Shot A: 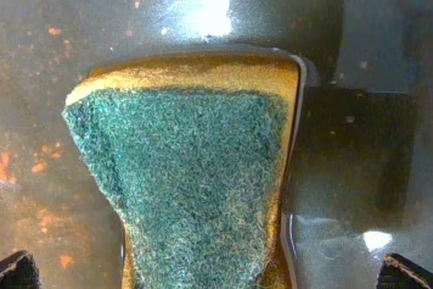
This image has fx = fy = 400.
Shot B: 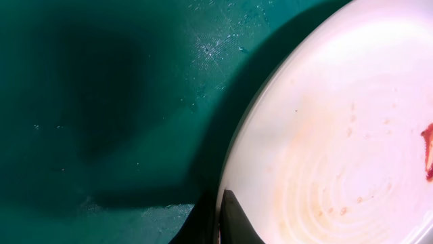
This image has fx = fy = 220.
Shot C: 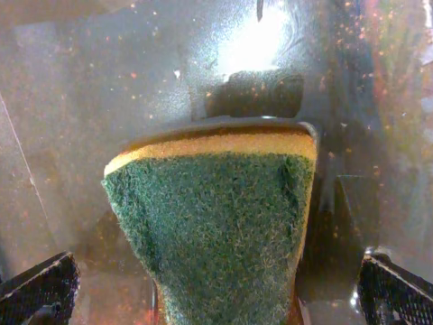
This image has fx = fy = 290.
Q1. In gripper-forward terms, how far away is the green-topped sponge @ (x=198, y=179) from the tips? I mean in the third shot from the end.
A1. Measured along the approach axis, the fingertips are short of the green-topped sponge @ (x=198, y=179) by 0.5 cm.

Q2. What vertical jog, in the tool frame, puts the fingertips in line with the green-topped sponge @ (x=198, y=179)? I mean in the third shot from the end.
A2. The gripper's vertical error to the green-topped sponge @ (x=198, y=179), expressed in its own frame, is 2.3 cm up.

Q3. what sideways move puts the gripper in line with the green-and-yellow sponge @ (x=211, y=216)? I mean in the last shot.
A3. Measured left/right from the fingertips, the green-and-yellow sponge @ (x=211, y=216) sits 0.1 cm left.

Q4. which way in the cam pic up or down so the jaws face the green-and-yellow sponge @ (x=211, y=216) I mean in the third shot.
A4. To face the green-and-yellow sponge @ (x=211, y=216) head-on, the arm should shift in its camera frame up.

